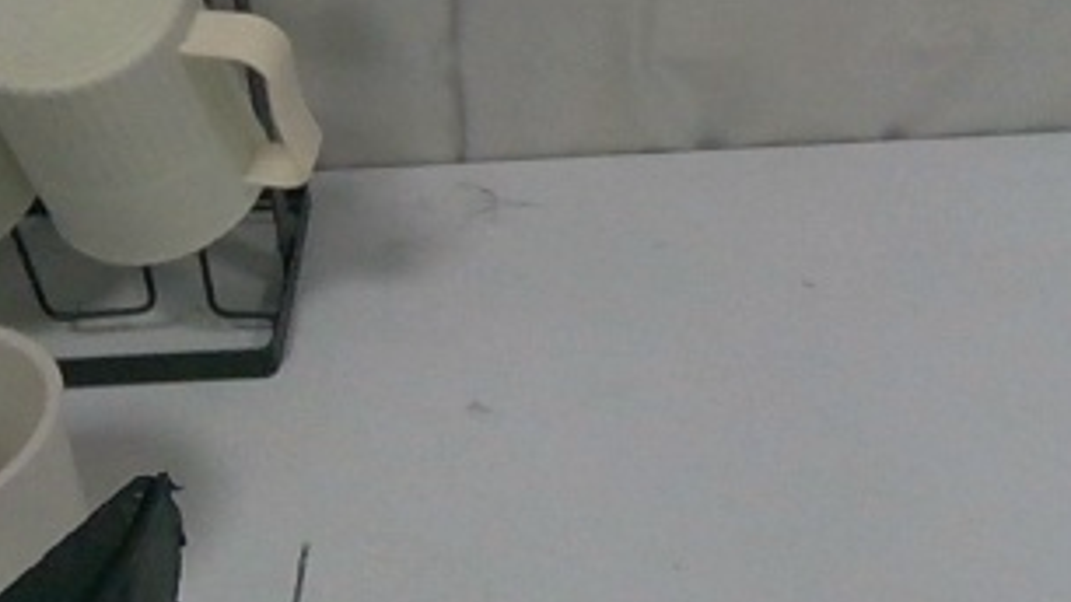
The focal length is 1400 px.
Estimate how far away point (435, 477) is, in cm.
47.4
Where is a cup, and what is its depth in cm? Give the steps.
Position in the image: (92, 50)
Edges: (15, 151), (238, 14)
Size in the image = √((238 - 15)² + (151 - 14)²) = 262 px
Actual size ≈ 8.5 cm
Distance = focal length × actual size / size in the image = 1400 × 8.5 / 262 = 45.4 cm
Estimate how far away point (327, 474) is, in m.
0.477
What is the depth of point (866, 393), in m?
0.508
